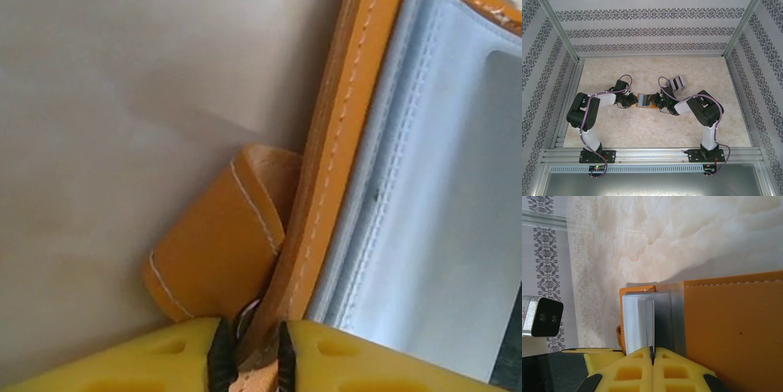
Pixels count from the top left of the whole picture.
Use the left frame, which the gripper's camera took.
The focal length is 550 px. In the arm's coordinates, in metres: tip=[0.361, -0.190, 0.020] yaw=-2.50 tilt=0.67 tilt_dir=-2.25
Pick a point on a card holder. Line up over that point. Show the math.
Card holder: at (350, 83)
Spot straight below the gripper: (253, 345)
Offset right in the image ≈ 0.017 m
Offset up in the image ≈ 0.043 m
Image right, in the arm's axes = (cos(yaw), sin(yaw)) = (cos(-2.50), sin(-2.50)) = (-0.801, -0.598)
Image up, in the arm's axes = (-sin(yaw), cos(yaw)) = (0.598, -0.801)
Move = offset right * image right + offset up * image up = 0.017 * (-0.801, -0.598) + 0.043 * (0.598, -0.801) = (0.012, -0.045) m
Goal = tip + move = (0.361, -0.190) + (0.012, -0.045) = (0.373, -0.235) m
Distance to move = sqrt(0.012^2 + (-0.045)^2) = 0.047 m
Already lined up (within 0.02 m)? 0.047 >= 0.02, so no
